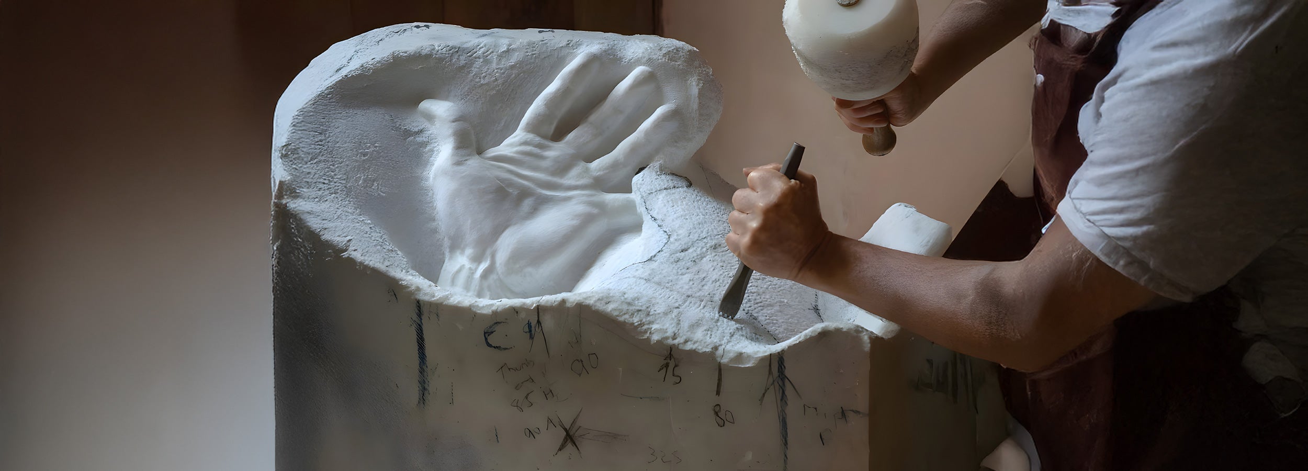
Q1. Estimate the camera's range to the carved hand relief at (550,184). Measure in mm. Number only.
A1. 1026

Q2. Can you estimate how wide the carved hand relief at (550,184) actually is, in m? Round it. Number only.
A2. 0.21

